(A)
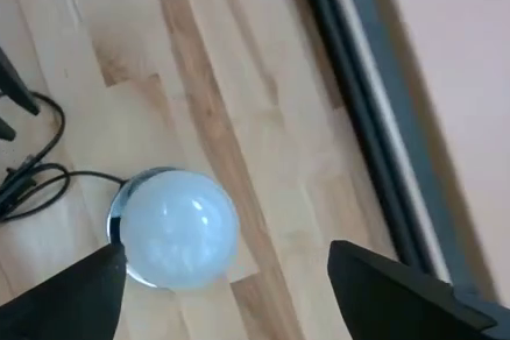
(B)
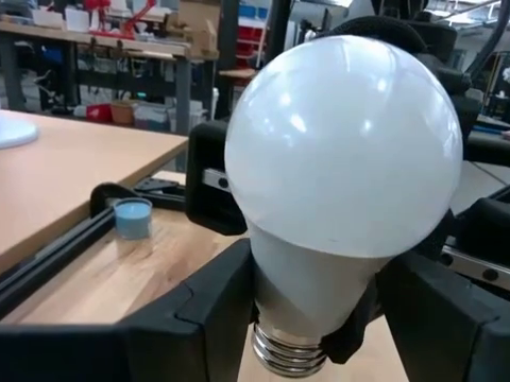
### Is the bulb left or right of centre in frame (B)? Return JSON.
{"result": "right"}

